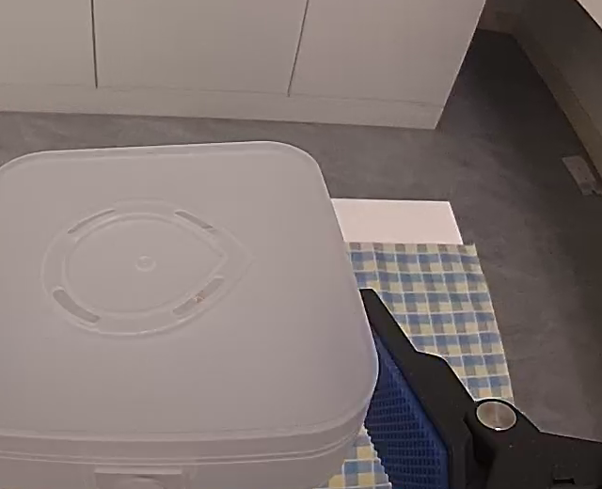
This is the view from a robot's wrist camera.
the depth at the spot at x=11, y=145 (millimeters)?
Approximately 1236 mm.
Which one's further back, the spot at x=135, y=201 or the spot at x=578, y=390?
The spot at x=578, y=390.
Give me the depth of the spot at x=322, y=88. Report lengths in millimeters.
Approximately 1408 mm.
Give me the range from the camera to the spot at x=360, y=0. Report lengths in millimeters.
Approximately 1210 mm.
What's the depth to the spot at x=105, y=44 (millimeters)?
Approximately 1189 mm.
